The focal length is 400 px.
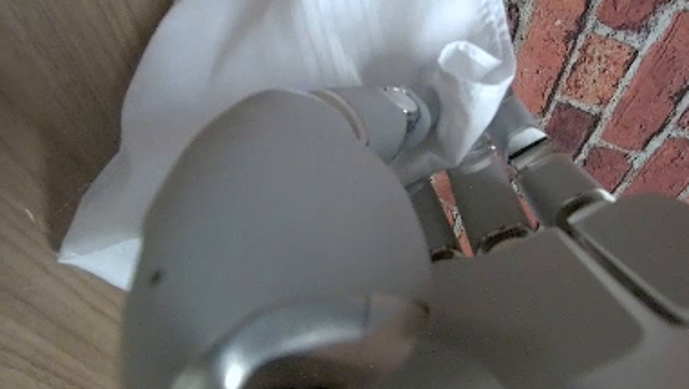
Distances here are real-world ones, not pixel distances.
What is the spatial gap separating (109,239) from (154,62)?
7.3 cm

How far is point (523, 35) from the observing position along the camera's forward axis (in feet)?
1.566

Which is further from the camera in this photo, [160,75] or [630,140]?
[630,140]

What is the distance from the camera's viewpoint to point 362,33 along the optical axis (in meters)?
0.152

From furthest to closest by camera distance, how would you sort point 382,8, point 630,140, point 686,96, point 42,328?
1. point 630,140
2. point 686,96
3. point 42,328
4. point 382,8

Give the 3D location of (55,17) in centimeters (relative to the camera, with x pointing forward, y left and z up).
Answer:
(16.1, 11.1, 6.4)

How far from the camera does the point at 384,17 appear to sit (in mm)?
150

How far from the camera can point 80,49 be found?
174 mm

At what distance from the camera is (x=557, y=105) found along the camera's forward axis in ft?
1.704

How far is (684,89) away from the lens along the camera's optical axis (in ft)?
1.403

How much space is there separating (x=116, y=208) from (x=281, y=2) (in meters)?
0.107

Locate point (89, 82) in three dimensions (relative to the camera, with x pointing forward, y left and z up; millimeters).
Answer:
(183, 110, 46)

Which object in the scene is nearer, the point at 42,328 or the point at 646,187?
the point at 42,328

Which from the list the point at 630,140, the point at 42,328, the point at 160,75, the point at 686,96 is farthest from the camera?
the point at 630,140

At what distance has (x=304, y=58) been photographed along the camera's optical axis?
6.12 inches

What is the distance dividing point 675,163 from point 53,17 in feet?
2.102

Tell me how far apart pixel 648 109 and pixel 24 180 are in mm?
589

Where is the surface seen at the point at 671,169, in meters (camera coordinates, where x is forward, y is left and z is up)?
(0.500, -0.437, 0.031)

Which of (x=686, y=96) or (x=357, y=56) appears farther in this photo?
(x=686, y=96)

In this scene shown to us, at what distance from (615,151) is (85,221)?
596 mm

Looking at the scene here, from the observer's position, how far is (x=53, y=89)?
0.172 m

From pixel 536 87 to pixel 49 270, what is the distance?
20.98 inches

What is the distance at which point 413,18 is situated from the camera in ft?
0.477
